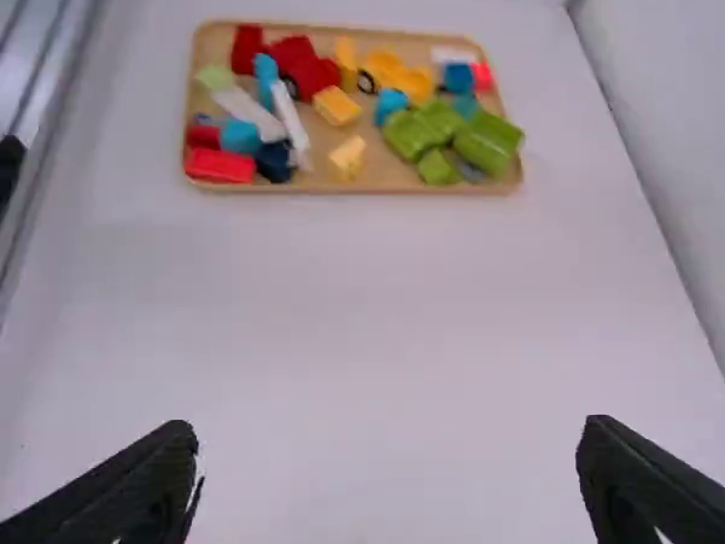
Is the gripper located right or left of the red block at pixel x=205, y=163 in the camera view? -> right
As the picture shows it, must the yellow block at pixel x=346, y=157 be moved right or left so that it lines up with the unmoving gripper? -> right
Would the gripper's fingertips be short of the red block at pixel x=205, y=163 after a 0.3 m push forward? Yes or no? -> Yes
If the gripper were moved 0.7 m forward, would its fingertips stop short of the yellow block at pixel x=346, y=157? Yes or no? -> No
